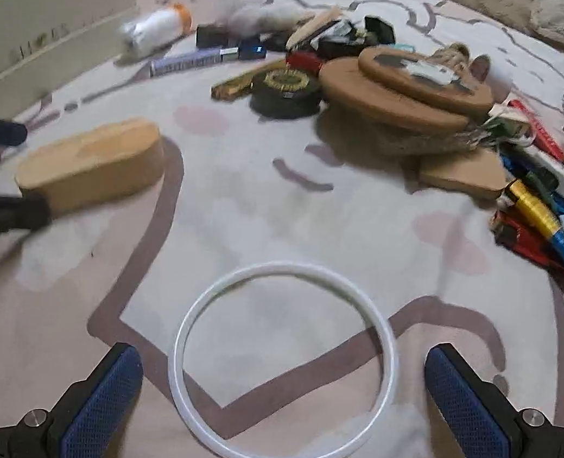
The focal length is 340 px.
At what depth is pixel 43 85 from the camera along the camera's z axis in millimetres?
234

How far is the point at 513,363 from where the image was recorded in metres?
0.11

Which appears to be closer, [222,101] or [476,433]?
[476,433]

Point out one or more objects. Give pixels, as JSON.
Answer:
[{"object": "thin white plastic ring", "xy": [283, 368]}]

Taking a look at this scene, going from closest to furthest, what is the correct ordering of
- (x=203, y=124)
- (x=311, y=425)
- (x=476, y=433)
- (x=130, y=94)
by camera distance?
(x=476, y=433) → (x=311, y=425) → (x=203, y=124) → (x=130, y=94)

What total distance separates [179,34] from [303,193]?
26.3 cm

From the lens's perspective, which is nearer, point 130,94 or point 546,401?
point 546,401

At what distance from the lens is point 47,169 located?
14.0 centimetres

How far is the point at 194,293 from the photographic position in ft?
0.42

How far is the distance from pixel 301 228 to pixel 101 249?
9.3 cm

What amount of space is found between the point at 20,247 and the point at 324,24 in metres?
0.29

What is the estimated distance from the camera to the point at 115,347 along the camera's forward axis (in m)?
0.10

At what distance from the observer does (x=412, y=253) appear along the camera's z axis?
0.474 ft

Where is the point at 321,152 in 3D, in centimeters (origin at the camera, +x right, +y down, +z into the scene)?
(2.2, -4.3, 18.6)

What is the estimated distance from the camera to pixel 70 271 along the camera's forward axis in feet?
0.43

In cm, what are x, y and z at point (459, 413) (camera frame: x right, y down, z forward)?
(5.3, 5.4, 7.8)

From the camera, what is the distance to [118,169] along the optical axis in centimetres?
15.0

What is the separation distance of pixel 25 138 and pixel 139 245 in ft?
0.48
